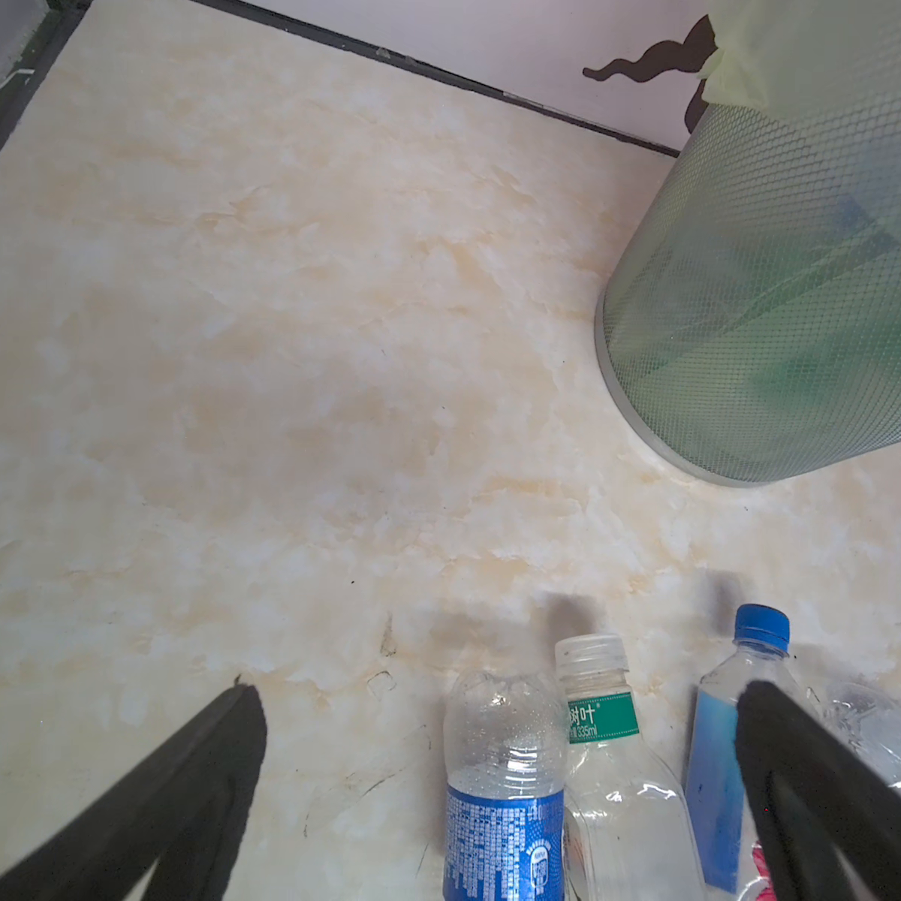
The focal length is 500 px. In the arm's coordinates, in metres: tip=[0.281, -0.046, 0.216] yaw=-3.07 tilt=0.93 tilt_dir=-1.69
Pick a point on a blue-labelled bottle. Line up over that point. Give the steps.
Blue-labelled bottle: pixel (503, 787)
Going straight down, the gripper lands at: (399, 698)
Error right in the image ≈ 0.045 m
Error up in the image ≈ -0.033 m
Image right, in the arm's axes = (cos(yaw), sin(yaw)) = (cos(-3.07), sin(-3.07)) = (-0.997, -0.072)
Image up, in the arm's axes = (-sin(yaw), cos(yaw)) = (0.072, -0.997)
Move = error right * image right + error up * image up = 0.045 * (-0.997, -0.072) + (-0.033) * (0.072, -0.997) = (-0.047, 0.030) m
Target = tip + move = (0.281, -0.046) + (-0.047, 0.030) = (0.234, -0.016) m
Length of the move = sqrt((-0.047)^2 + 0.030^2) = 0.056 m
Lined up before moving (within 0.02 m)? 0.056 >= 0.02, so no
